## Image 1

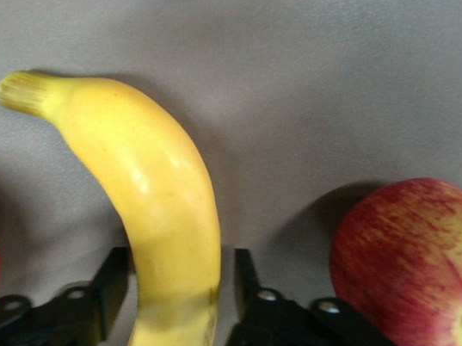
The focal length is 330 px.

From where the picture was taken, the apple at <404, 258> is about 10.7 cm away.
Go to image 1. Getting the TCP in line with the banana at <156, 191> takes 0.5 cm left and 5.2 cm up.
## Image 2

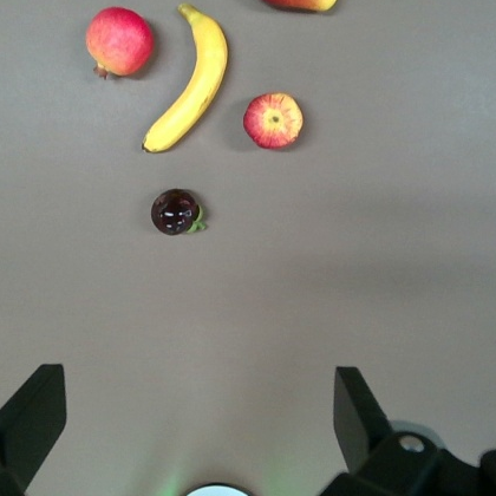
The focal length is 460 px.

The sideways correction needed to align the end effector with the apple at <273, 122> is 6.3 cm right.
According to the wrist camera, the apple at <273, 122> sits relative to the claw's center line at 14.1 cm up.
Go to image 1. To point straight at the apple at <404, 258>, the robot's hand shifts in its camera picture up.
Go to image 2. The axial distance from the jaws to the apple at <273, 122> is 39.2 cm.
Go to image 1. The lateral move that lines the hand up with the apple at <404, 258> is 7.7 cm right.
